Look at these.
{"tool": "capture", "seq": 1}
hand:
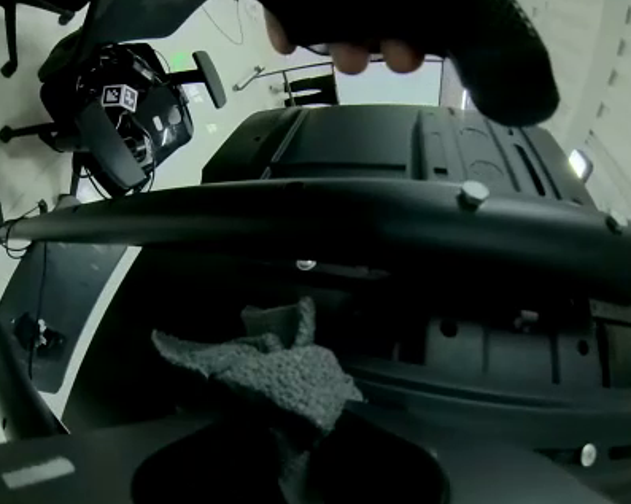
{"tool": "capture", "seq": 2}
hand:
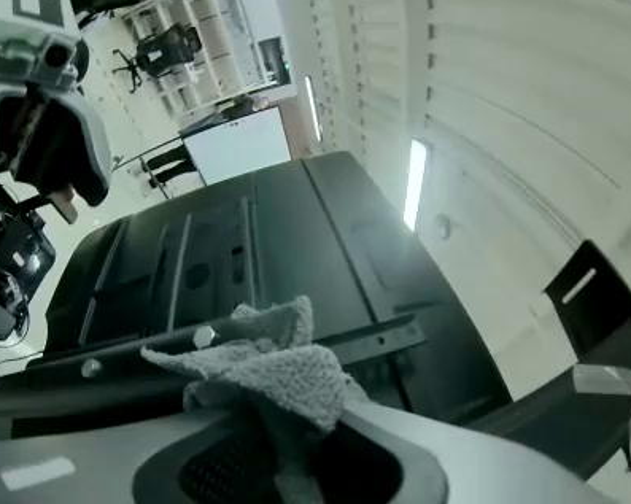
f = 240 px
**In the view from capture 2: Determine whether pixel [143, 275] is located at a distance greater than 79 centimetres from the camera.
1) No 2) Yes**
1)

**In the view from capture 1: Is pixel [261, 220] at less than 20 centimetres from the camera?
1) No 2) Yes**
2)

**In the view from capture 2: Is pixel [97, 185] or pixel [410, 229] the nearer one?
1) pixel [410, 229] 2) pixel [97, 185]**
2)

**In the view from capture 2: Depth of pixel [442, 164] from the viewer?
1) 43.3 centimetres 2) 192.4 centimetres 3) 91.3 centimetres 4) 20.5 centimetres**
2)

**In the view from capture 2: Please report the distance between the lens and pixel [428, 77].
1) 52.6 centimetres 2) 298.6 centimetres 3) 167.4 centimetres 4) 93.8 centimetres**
3)

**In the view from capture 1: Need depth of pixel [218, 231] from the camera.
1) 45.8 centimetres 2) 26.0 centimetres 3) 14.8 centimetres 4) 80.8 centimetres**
3)

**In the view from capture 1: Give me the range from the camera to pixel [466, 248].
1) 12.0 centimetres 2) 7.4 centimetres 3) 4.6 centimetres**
1)

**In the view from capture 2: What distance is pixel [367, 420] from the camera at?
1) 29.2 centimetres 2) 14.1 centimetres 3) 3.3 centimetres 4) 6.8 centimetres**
4)

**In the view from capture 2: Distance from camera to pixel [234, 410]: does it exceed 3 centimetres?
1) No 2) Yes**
2)

